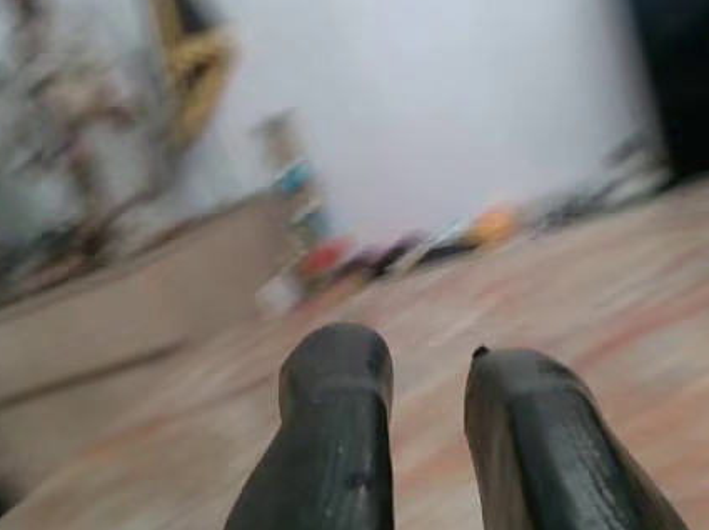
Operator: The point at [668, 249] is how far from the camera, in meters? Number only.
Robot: 0.744
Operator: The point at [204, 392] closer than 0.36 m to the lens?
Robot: Nope.
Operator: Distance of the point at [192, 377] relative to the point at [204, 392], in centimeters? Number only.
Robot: 7.9
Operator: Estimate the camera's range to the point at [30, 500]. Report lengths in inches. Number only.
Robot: 29.7
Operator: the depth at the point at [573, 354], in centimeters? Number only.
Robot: 54.2
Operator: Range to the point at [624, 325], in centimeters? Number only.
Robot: 55.9
